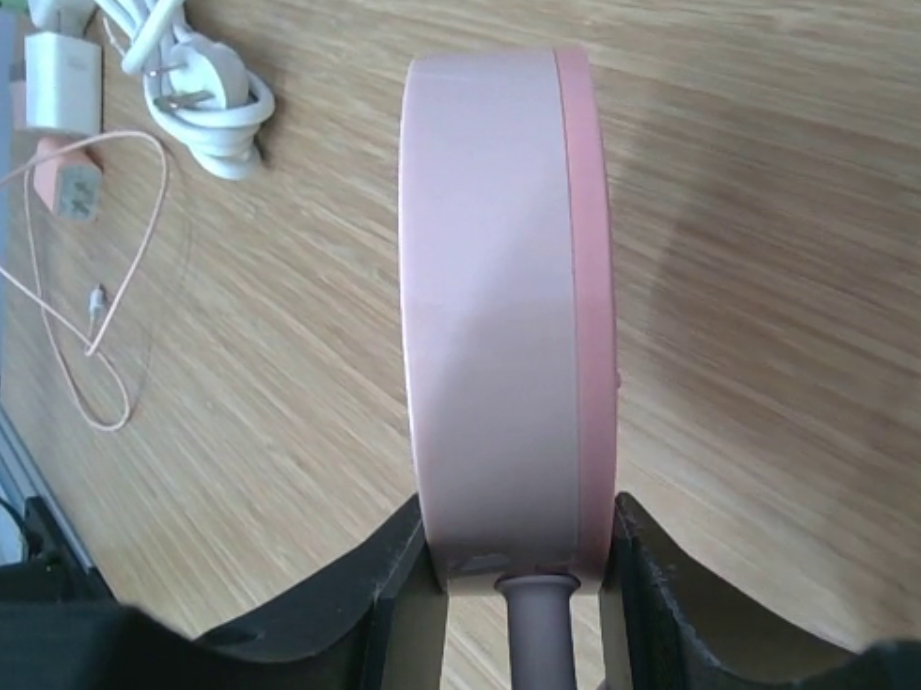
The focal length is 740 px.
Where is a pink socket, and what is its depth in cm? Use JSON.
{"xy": [506, 262], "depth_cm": 9.5}
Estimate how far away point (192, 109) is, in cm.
31.6
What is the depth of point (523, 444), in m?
0.099
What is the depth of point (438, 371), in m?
0.096
